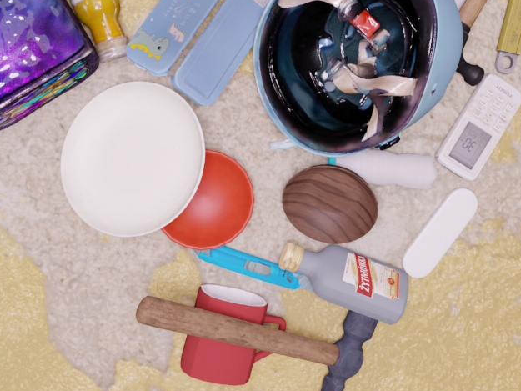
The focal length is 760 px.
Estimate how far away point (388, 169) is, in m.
0.944
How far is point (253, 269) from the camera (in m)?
0.955
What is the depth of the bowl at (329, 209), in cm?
94.7
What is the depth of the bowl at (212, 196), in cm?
93.4
